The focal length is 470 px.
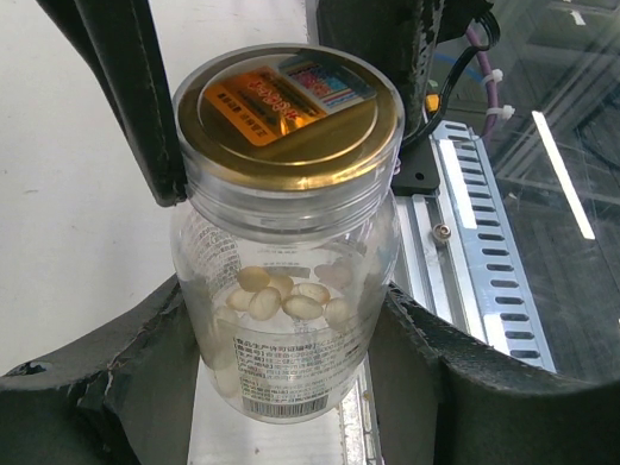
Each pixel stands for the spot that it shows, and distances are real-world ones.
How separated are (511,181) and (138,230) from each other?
254 mm

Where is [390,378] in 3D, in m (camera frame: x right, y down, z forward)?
(0.019, 0.035, 0.112)

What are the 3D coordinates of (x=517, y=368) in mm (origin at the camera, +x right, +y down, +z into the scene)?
(34, 22, 77)

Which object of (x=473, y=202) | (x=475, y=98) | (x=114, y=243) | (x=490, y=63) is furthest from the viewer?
(x=490, y=63)

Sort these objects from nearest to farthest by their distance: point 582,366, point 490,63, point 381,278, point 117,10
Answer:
point 117,10, point 381,278, point 582,366, point 490,63

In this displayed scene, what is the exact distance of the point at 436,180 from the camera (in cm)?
31.3

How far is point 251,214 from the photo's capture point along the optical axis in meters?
0.07

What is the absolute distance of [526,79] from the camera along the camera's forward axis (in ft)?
1.33

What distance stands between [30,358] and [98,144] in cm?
13.1

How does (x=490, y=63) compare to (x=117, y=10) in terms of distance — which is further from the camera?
(x=490, y=63)

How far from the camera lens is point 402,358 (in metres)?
0.10

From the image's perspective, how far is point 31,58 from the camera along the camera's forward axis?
0.985 ft

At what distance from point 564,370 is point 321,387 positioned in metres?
0.21

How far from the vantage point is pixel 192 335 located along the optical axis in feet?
0.40

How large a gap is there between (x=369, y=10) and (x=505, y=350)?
0.23 m

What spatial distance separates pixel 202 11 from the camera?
362 mm

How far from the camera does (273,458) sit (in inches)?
8.27

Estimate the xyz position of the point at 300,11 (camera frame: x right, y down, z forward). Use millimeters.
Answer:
(-8, -186, 387)

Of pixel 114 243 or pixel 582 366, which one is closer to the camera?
pixel 114 243

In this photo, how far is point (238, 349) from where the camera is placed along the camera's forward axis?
0.11 m

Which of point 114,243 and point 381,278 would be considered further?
point 114,243

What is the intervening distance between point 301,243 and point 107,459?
0.04 meters

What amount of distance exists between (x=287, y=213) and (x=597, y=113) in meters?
0.42
